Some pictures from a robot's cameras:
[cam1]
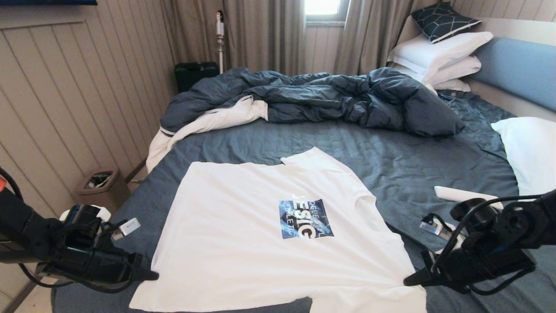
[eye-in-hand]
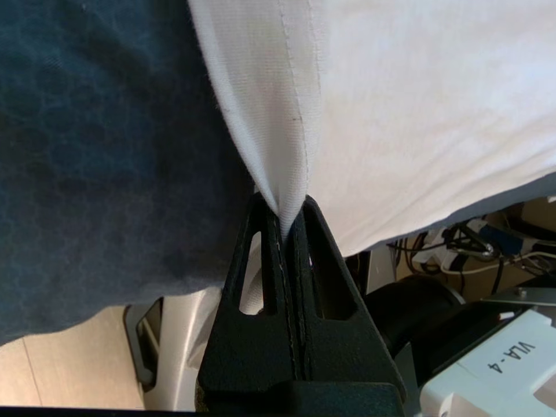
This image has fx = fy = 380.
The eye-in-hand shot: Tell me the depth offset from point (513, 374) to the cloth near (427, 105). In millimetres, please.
-201 mm
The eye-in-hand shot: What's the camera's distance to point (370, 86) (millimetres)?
130 mm
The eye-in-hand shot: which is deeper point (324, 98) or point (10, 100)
point (324, 98)
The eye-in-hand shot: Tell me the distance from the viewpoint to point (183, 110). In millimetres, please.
101 mm
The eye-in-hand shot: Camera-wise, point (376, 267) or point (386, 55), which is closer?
point (386, 55)
